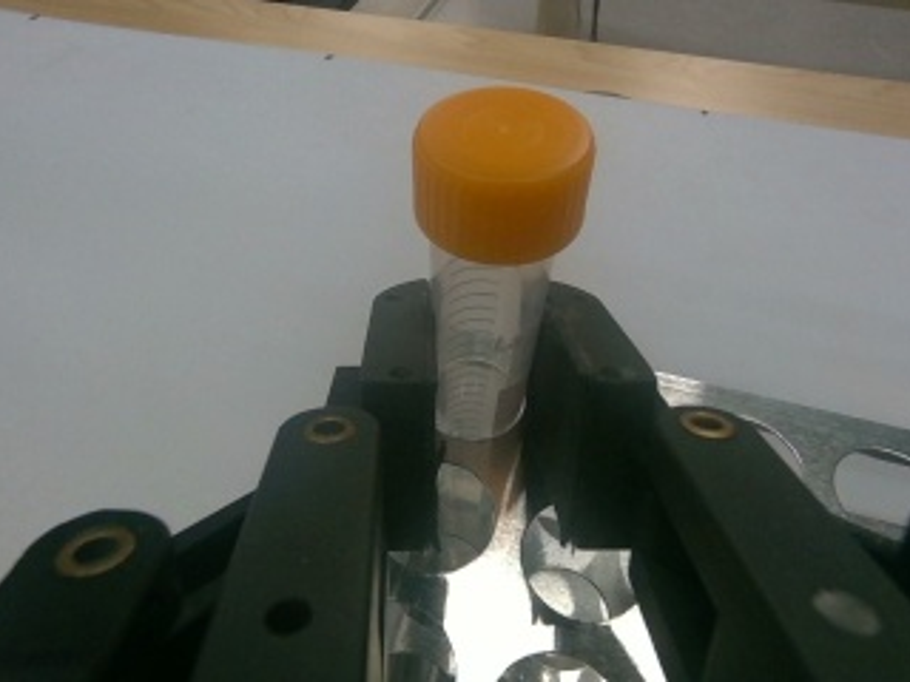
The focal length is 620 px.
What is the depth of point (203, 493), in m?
0.179
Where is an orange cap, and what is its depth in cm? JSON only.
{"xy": [501, 140], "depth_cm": 6.5}
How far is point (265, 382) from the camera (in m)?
0.204
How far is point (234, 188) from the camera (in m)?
0.270
